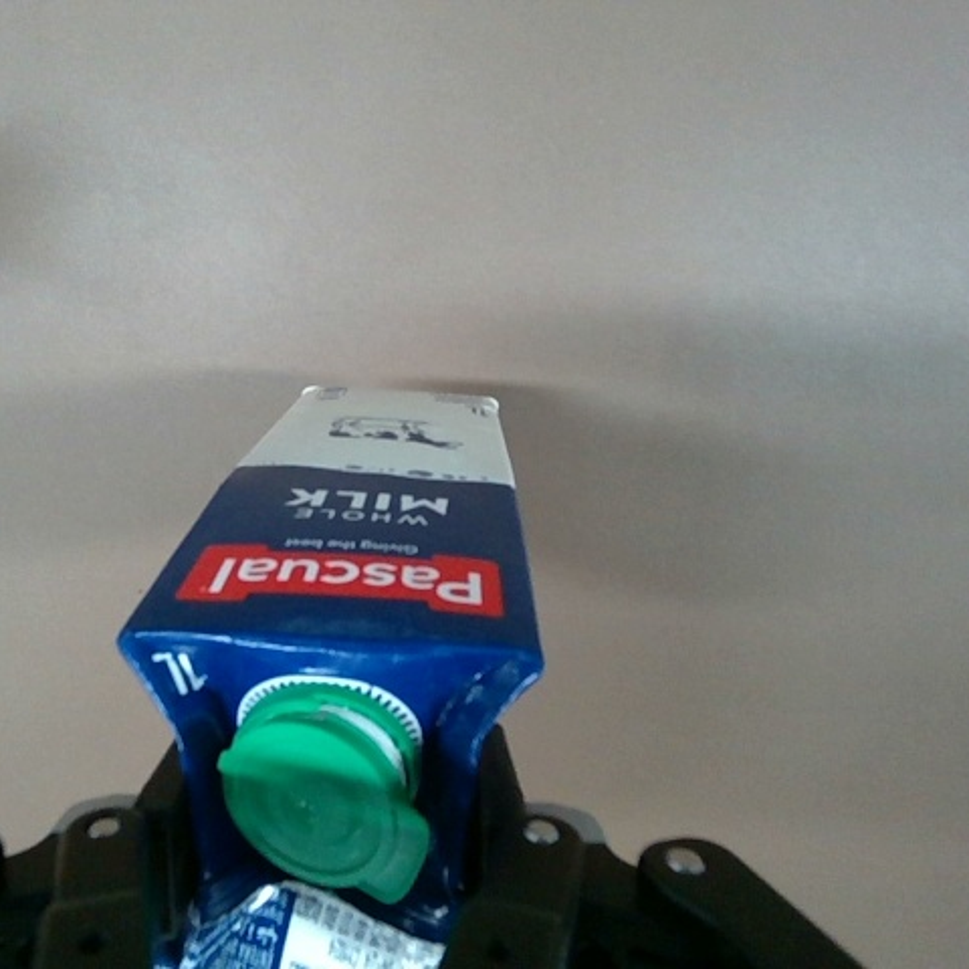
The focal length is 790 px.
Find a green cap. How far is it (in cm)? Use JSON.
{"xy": [319, 766], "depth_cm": 12.2}
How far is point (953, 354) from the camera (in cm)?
40.1
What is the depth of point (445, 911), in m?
0.135
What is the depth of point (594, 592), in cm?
44.1
